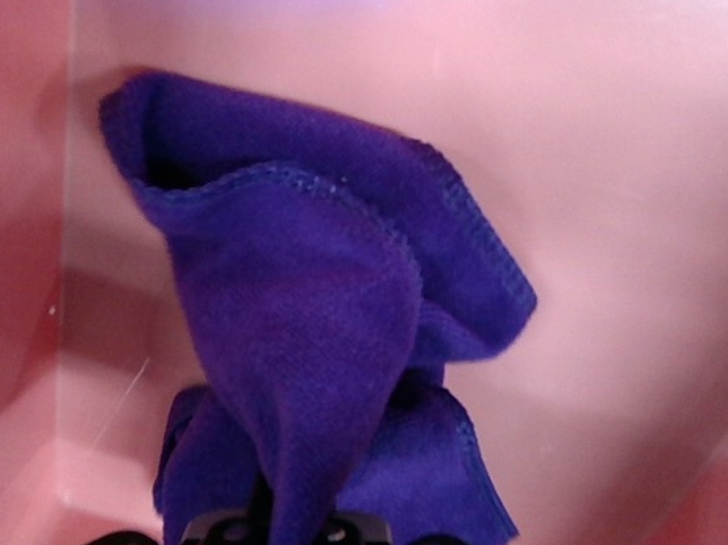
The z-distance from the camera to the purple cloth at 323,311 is 13.0 centimeters.
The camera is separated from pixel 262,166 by 13.8 centimeters.
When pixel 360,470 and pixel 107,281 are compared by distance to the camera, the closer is pixel 360,470.
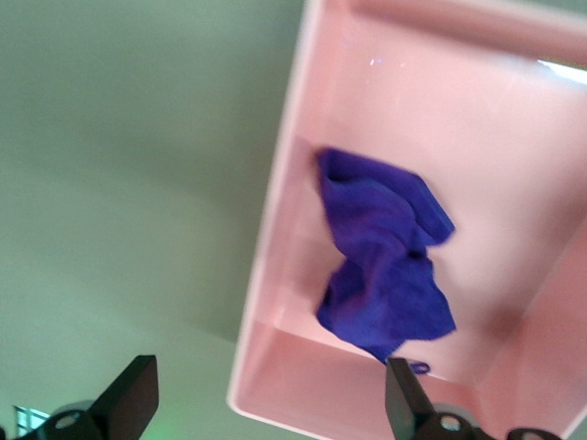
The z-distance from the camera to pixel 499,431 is 32.7 centimeters.
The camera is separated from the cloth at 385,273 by 28.6 centimeters.
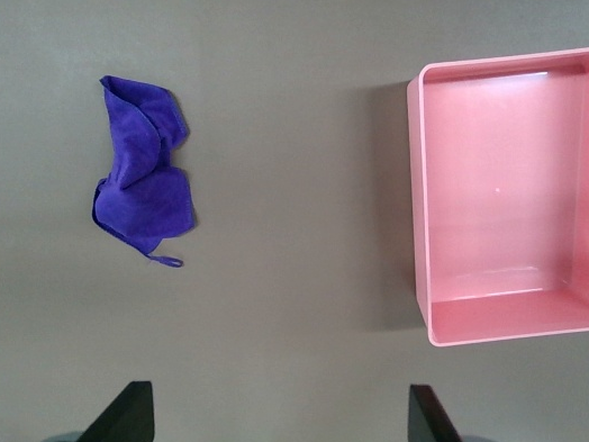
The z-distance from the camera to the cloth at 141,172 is 50.9 centimeters.
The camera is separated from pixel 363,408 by 64.9 centimeters.
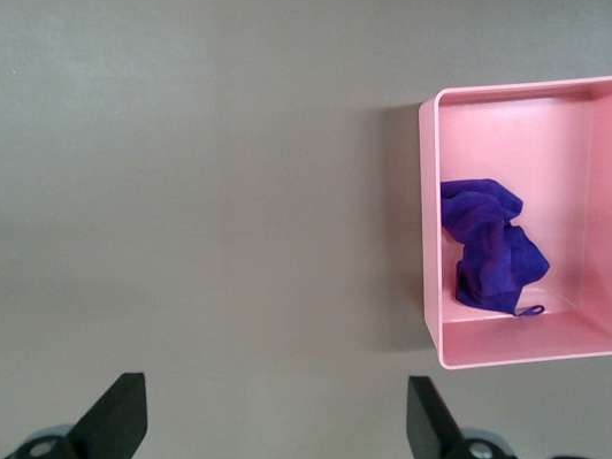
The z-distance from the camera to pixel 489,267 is 53.9 centimeters.
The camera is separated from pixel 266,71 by 53.8 centimeters.
